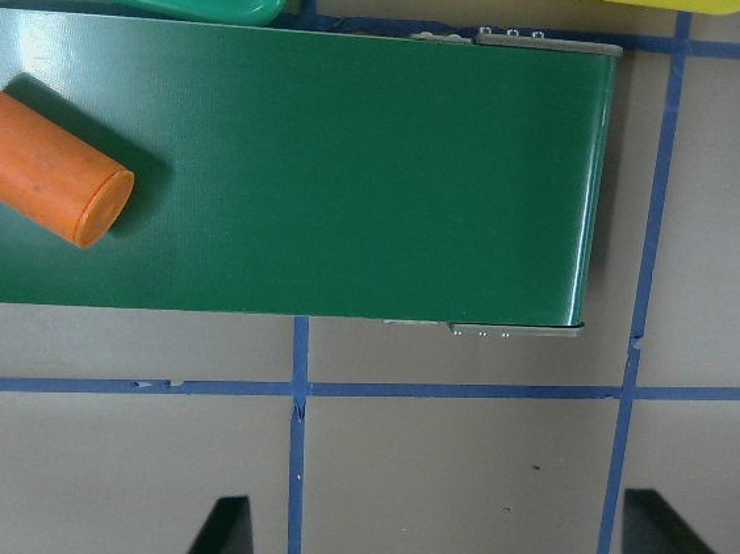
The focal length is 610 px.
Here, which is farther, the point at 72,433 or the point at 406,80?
the point at 72,433

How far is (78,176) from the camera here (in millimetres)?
296

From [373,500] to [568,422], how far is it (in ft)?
0.508

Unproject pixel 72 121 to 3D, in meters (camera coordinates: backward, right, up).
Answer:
(-0.319, -0.152, 0.080)

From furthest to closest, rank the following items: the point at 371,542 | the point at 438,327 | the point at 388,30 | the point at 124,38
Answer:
the point at 371,542 → the point at 438,327 → the point at 388,30 → the point at 124,38

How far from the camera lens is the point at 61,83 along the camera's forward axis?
0.314 metres

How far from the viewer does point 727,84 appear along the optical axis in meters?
0.394

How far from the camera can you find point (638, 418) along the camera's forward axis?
1.465ft

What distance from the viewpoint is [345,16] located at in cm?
37.5

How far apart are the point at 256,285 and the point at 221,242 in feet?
0.098

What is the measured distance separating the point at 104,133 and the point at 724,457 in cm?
48.1

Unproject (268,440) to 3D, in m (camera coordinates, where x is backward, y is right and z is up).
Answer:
(-0.436, -0.072, -0.117)

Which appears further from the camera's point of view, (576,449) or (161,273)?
(576,449)

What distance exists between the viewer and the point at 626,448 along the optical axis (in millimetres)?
452

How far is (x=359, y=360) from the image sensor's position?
0.426m

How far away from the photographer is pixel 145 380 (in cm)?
42.1

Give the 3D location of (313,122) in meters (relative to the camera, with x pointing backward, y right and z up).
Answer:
(-0.320, -0.029, 0.080)

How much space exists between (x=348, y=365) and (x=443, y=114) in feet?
0.618

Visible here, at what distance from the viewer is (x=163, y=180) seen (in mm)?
324

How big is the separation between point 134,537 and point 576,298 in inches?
14.00

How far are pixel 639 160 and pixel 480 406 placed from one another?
7.91 inches

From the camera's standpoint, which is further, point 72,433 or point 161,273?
point 72,433

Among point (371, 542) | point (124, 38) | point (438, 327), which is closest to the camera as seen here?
point (124, 38)
